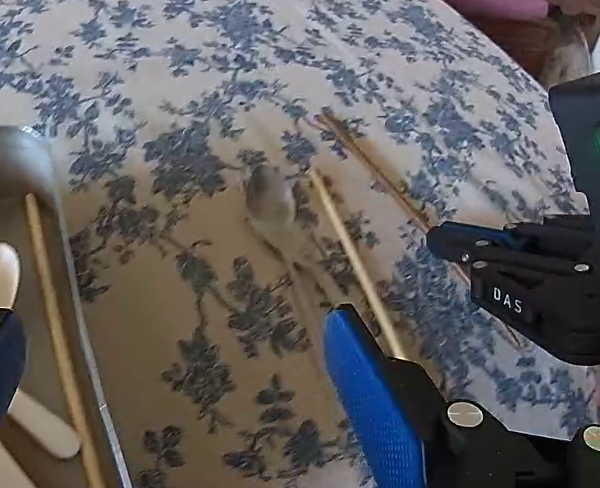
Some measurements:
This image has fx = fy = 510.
Question: For this photo, is the spot at pixel 308,423 or the spot at pixel 487,149 closer to the camera?
Answer: It's the spot at pixel 308,423.

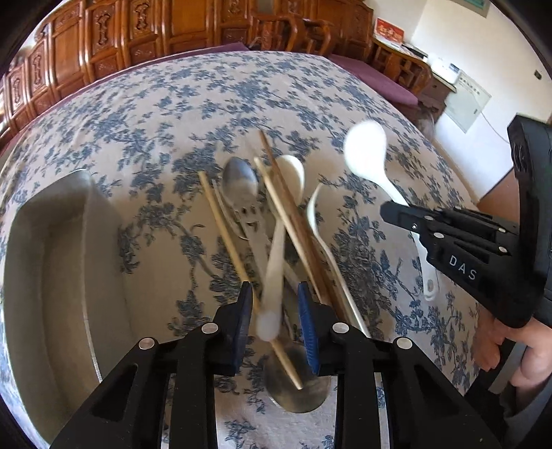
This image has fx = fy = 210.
Question: For this photo, is the spot at pixel 277,99 or the spot at pixel 301,334 closer to the camera?
Answer: It's the spot at pixel 301,334.

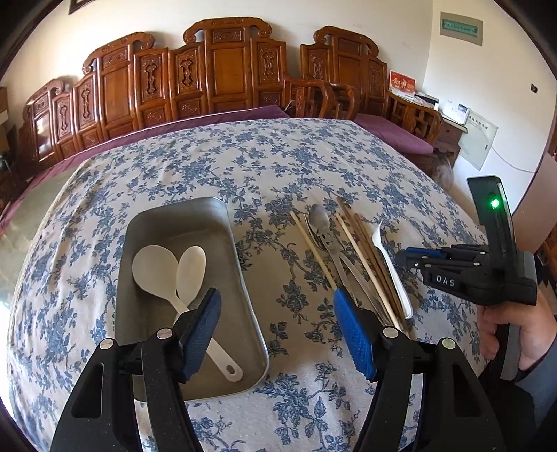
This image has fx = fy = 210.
Question: For this photo, is the spot at pixel 248,233 or the spot at pixel 408,85 closer to the camera?
Answer: It's the spot at pixel 248,233.

